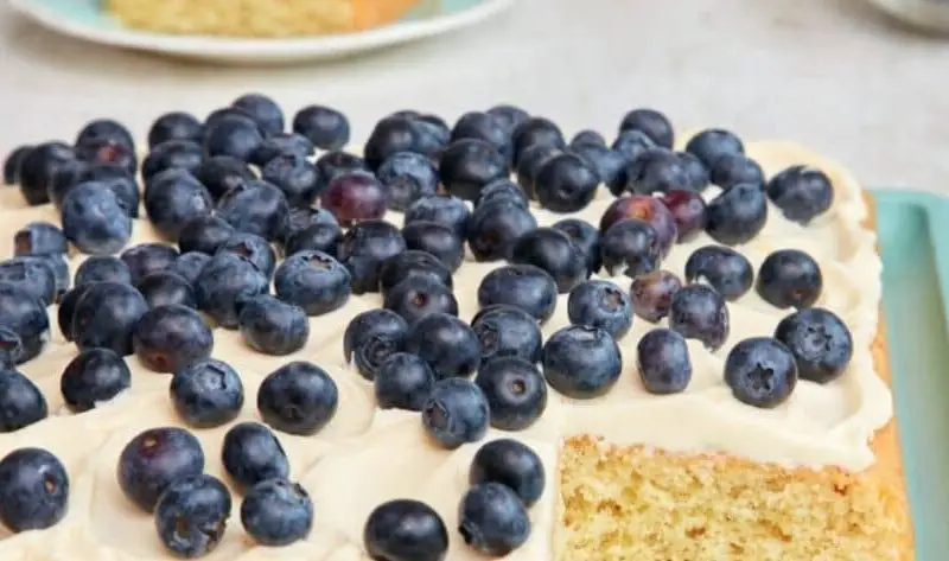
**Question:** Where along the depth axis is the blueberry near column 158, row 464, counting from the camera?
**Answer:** I'd say 39.3 centimeters.

